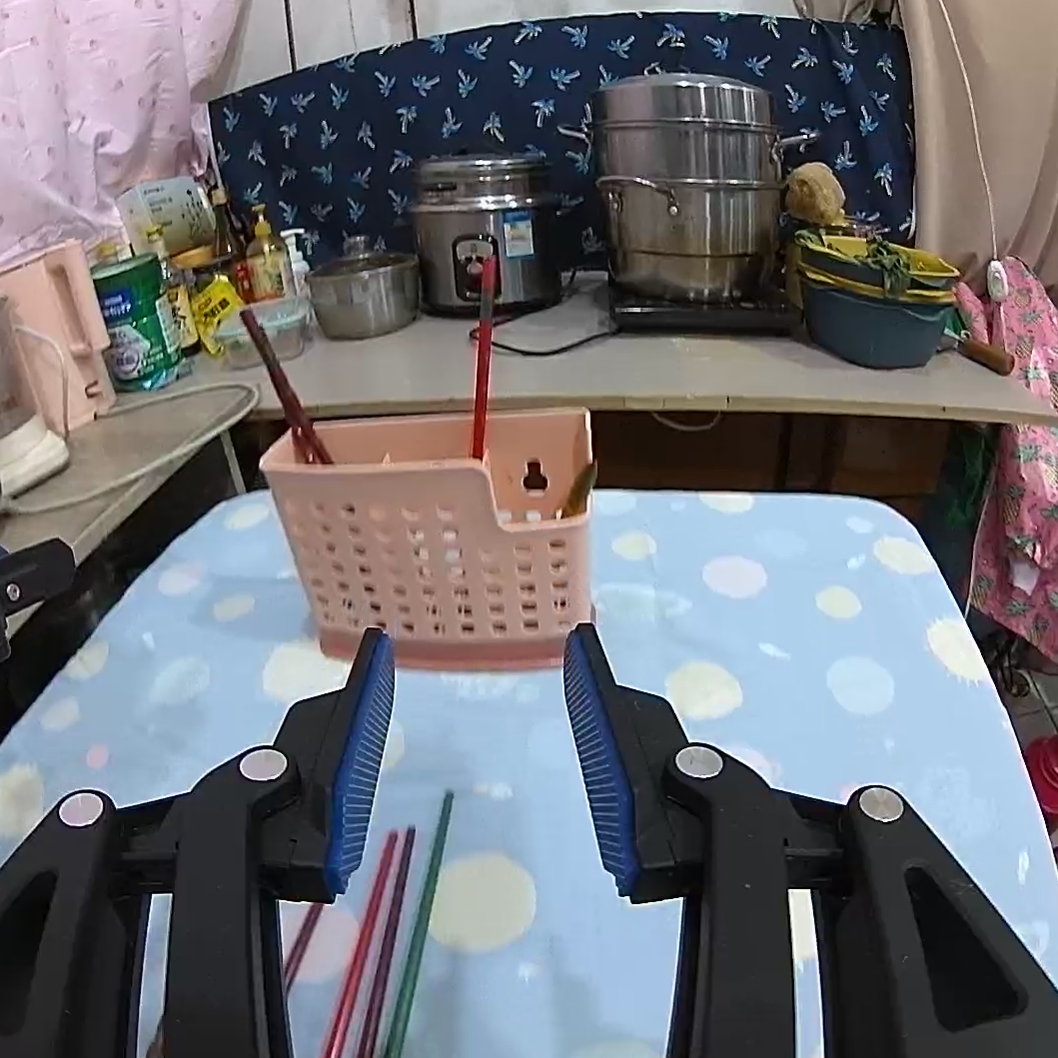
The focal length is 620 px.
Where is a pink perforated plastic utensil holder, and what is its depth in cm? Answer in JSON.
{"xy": [411, 537], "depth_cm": 34.2}
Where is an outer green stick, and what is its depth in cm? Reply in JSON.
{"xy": [433, 875], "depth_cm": 26.1}
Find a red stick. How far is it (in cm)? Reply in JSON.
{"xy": [383, 871], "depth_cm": 26.4}
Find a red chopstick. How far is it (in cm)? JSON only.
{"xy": [477, 439], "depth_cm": 36.5}
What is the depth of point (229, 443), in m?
0.769
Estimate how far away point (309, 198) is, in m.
1.196
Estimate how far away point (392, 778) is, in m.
0.315
